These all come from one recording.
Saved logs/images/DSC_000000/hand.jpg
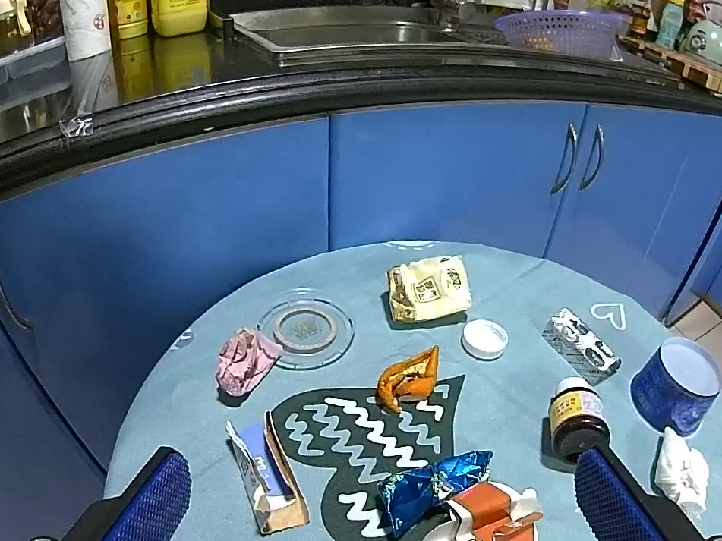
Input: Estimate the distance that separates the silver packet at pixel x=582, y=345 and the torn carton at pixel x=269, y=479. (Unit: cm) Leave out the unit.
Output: 28.4
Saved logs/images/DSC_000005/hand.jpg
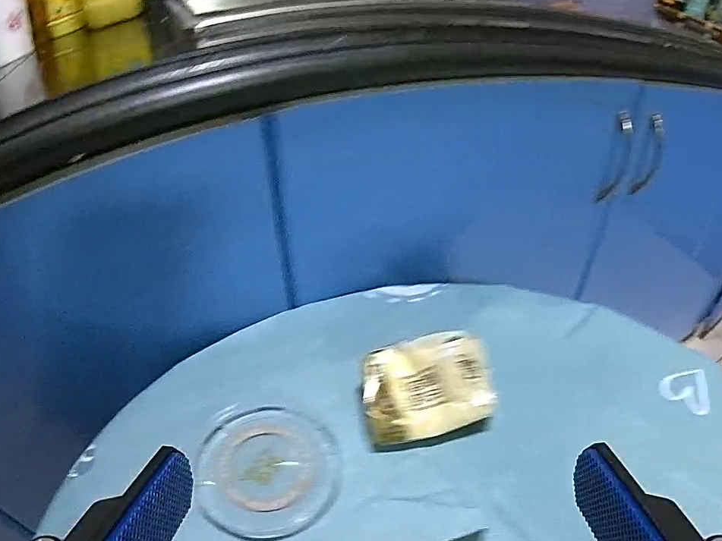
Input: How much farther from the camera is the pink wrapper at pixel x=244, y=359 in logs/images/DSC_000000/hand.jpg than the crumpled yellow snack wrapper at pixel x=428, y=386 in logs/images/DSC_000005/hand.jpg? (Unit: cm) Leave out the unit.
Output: 8.5
